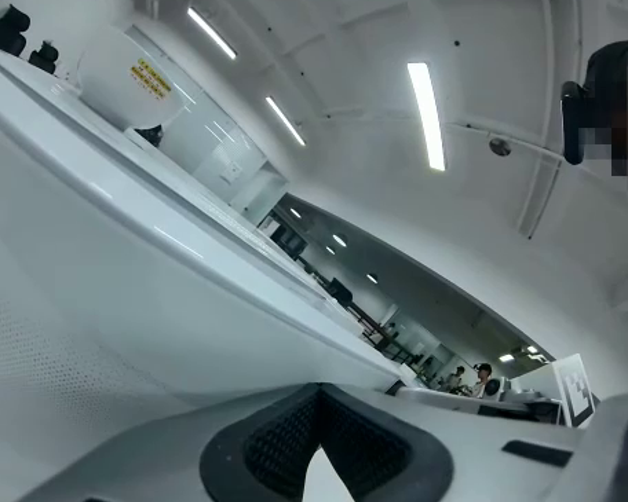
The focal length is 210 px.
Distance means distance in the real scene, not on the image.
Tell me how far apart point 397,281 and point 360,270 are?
0.91 m

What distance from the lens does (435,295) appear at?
3.84m

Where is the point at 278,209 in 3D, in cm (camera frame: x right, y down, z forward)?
(-96.2, -114.7, 571.3)

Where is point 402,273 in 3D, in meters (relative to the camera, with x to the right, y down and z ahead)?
(1.934, 0.449, 4.290)

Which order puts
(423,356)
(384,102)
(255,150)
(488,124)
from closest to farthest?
(488,124) < (384,102) < (423,356) < (255,150)

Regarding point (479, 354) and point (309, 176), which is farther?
point (309, 176)

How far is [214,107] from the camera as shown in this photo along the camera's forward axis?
3.83 metres

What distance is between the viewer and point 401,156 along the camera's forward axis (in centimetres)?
336.7

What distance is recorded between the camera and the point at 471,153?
228.9 cm

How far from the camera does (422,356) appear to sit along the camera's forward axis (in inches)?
142.11

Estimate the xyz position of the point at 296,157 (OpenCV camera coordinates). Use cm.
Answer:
(-46.7, -255.0, 551.3)

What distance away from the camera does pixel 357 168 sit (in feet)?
14.36

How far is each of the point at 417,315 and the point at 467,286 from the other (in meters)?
1.68

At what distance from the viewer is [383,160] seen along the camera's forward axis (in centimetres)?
379.8

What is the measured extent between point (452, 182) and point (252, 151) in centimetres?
429.3

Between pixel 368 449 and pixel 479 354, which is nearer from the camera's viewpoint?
pixel 368 449

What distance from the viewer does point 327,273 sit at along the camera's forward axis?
5214mm

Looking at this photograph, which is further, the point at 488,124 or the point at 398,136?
the point at 398,136

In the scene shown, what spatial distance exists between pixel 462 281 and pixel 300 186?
4306 mm

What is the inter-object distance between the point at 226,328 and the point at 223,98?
5350 millimetres

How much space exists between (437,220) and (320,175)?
3.06 m

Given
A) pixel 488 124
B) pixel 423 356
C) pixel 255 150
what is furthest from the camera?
pixel 255 150

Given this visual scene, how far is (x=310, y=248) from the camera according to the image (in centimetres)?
569.1
